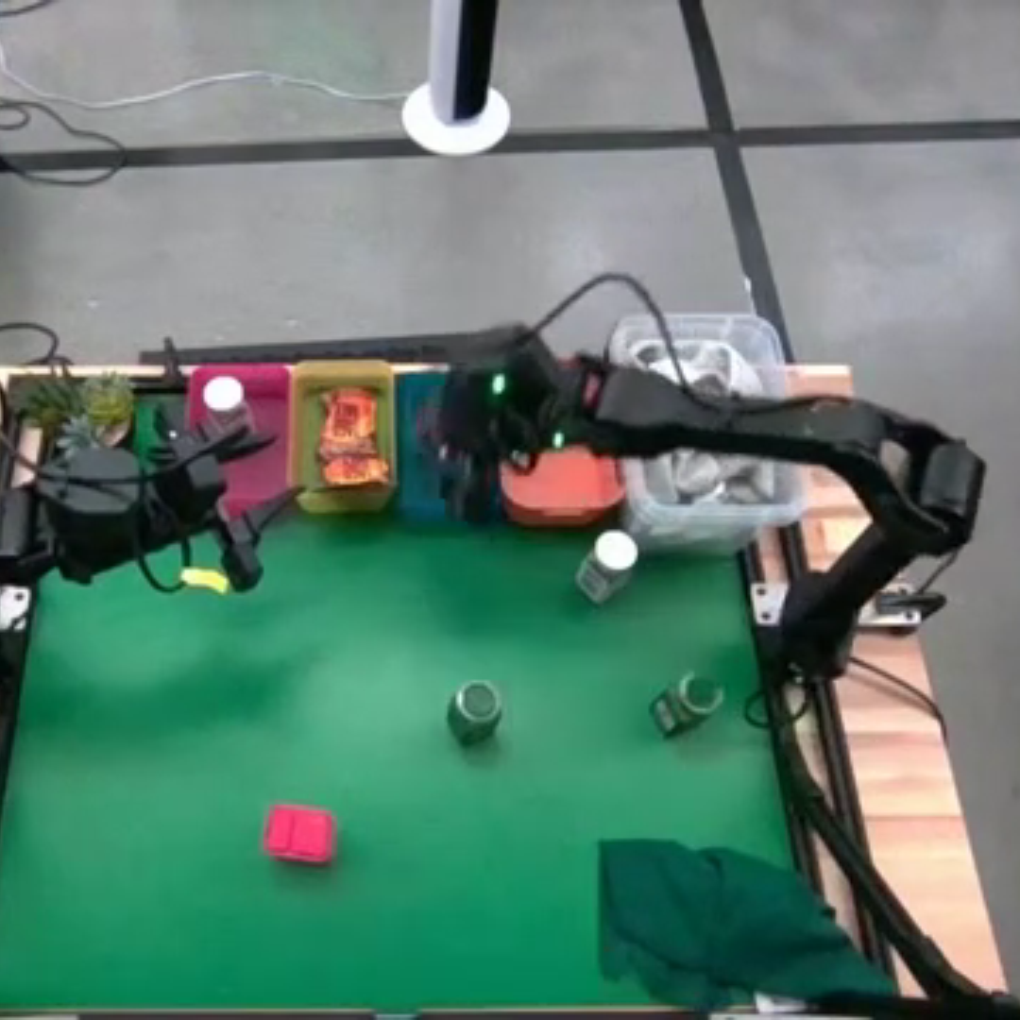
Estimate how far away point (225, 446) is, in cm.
81.4
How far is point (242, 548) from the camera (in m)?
0.773
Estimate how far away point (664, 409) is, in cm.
74.9
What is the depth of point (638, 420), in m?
0.749
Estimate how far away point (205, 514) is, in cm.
77.5
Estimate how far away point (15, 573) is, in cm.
74.0
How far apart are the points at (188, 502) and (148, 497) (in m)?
0.052
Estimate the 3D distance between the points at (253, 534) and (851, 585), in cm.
54.7
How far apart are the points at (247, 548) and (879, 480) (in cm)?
50.1
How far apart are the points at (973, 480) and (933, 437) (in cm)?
4.5
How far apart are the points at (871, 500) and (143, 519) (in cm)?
58.2
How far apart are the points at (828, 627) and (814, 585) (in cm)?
4.4
